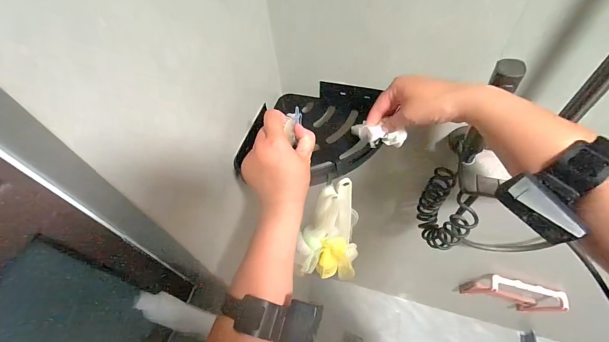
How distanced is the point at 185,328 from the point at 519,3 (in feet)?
2.007

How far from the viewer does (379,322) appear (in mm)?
1336

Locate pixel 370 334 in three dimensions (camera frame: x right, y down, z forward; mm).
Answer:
(321, 797, 1332)

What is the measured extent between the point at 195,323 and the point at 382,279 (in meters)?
1.214

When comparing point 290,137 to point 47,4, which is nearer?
point 47,4

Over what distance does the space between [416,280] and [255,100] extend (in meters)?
1.267

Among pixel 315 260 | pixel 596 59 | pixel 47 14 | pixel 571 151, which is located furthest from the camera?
pixel 315 260

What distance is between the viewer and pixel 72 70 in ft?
0.611

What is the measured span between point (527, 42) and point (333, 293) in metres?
1.365

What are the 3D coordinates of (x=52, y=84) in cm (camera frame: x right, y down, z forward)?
(-15.9, -5.5, 17.3)

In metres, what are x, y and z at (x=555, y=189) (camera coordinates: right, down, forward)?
(0.236, 0.017, 0.257)

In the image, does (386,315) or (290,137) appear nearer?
(290,137)

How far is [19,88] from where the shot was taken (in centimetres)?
15.3

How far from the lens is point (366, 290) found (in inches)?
55.59

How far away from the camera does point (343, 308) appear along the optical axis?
55.53 inches

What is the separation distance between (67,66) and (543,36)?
50.5 centimetres

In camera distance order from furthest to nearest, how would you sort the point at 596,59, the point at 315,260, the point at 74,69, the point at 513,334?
the point at 513,334
the point at 315,260
the point at 596,59
the point at 74,69

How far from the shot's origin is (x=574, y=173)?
0.248m

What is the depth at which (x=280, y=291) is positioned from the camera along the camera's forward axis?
0.322m

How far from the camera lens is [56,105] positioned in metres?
0.175

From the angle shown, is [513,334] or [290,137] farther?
[513,334]

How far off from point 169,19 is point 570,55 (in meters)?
0.470

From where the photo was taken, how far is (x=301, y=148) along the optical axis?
14.49 inches
